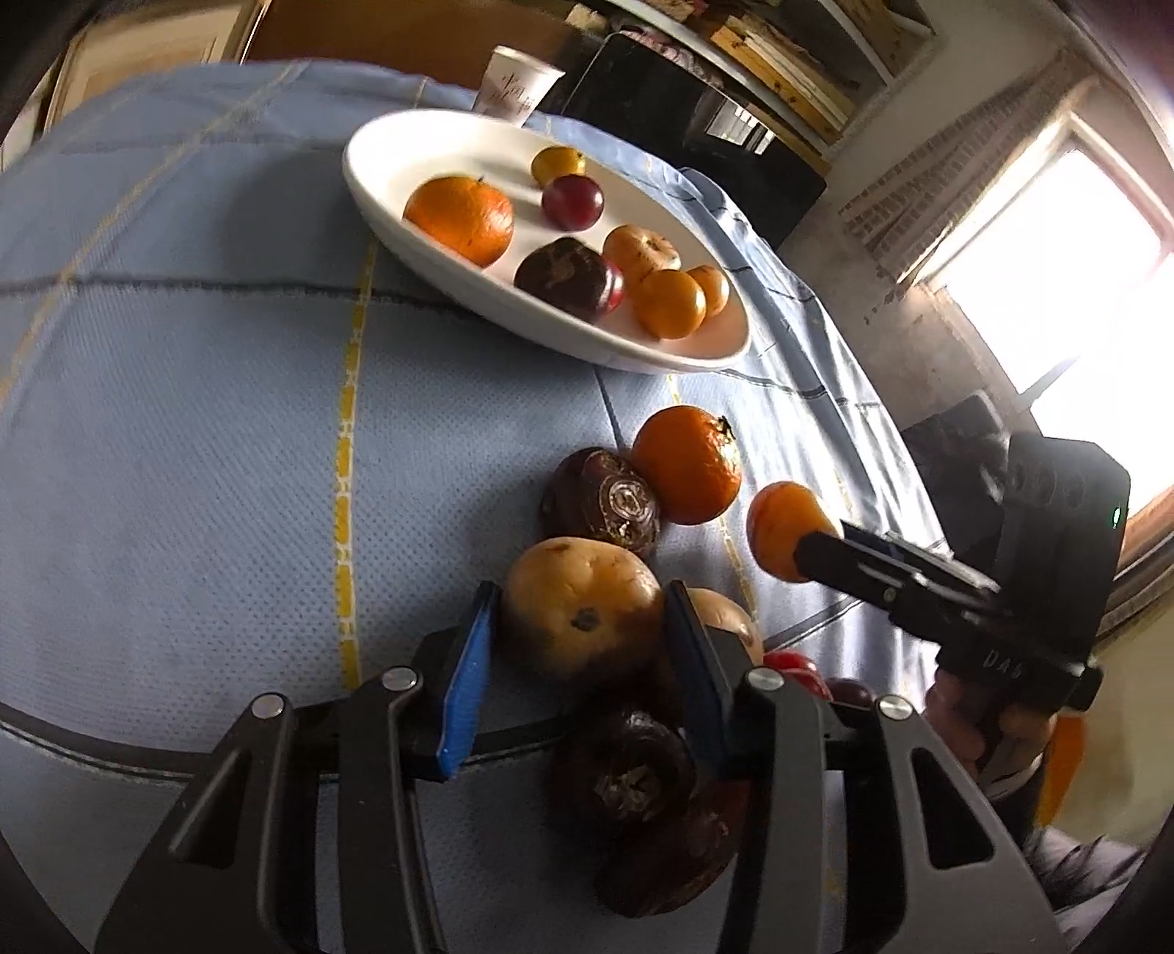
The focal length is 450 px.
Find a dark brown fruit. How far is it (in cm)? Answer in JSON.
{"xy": [602, 500], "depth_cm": 13.8}
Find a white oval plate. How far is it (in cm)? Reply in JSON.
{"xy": [389, 164], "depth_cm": 18.5}
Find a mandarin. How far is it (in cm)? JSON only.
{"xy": [687, 463], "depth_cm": 15.6}
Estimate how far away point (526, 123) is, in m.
0.38
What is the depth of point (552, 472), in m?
0.16
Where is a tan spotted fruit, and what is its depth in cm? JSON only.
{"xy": [580, 613], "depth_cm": 10.7}
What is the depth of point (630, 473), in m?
0.15
